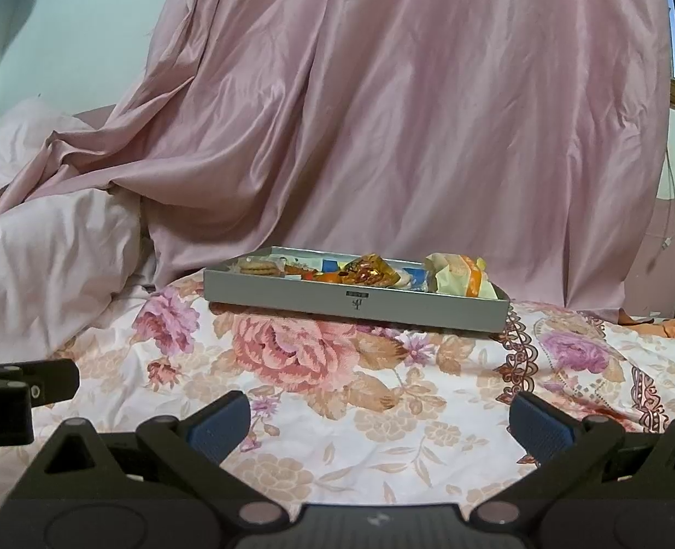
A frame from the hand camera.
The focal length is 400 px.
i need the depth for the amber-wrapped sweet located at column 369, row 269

47.5 cm

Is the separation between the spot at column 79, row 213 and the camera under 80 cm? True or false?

true

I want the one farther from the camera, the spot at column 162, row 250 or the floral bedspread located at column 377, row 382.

the spot at column 162, row 250

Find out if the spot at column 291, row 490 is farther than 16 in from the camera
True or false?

false

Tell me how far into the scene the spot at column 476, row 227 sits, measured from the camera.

72.1 cm

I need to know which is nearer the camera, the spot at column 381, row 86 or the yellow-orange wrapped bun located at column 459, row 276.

the yellow-orange wrapped bun located at column 459, row 276

